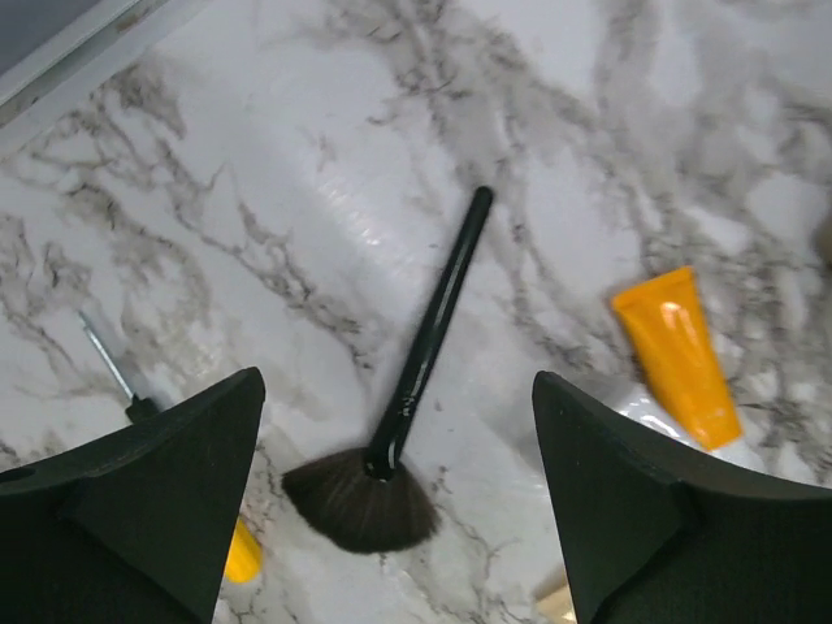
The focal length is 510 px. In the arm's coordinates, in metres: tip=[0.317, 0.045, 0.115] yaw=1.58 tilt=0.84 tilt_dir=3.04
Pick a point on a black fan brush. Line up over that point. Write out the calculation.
Black fan brush: at (414, 390)
Going straight down, the gripper lands at: (380, 347)
Error right in the image ≈ 0.016 m
Error up in the image ≈ -0.020 m
Image right, in the arm's axes = (cos(yaw), sin(yaw)) = (cos(1.58), sin(1.58)) = (-0.009, 1.000)
Image up, in the arm's axes = (-sin(yaw), cos(yaw)) = (-1.000, -0.009)
Move = error right × image right + error up × image up = 0.016 × (-0.009, 1.000) + (-0.020) × (-1.000, -0.009) = (0.020, 0.016) m
New position = tip + move = (0.317, 0.045) + (0.020, 0.016) = (0.337, 0.061) m
Distance to move = √(0.020² + 0.016²) = 0.026 m
Lined up before moving (within 0.02 m)? 0.026 ≥ 0.02, so no
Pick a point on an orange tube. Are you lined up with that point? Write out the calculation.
Orange tube: at (676, 354)
Going straight down, the gripper lands at: (380, 347)
Error right in the image ≈ 0.147 m
Error up in the image ≈ -0.003 m
Image right, in the arm's axes = (cos(yaw), sin(yaw)) = (cos(1.58), sin(1.58)) = (-0.009, 1.000)
Image up, in the arm's axes = (-sin(yaw), cos(yaw)) = (-1.000, -0.009)
Move = error right × image right + error up × image up = 0.147 × (-0.009, 1.000) + (-0.003) × (-1.000, -0.009) = (0.002, 0.147) m
New position = tip + move = (0.317, 0.045) + (0.002, 0.147) = (0.319, 0.192) m
Distance to move = √(0.002² + 0.147²) = 0.147 m
Lined up (within 0.02 m)? 0.147 ≥ 0.02, so no
